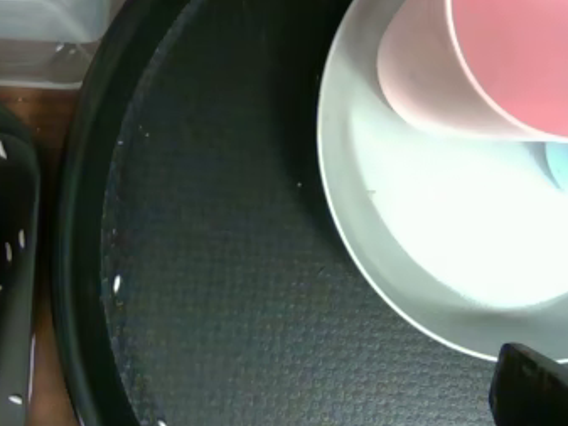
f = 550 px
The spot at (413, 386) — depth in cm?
24.7 cm
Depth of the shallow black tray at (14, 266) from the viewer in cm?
21.3 cm
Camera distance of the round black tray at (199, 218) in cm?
22.6 cm
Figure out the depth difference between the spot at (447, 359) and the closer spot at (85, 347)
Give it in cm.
4.6 cm
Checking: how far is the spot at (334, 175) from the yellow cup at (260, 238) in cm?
I don't see any yellow cup in this image.
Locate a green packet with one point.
I'd need a view that shows the green packet, and this one doesn't.
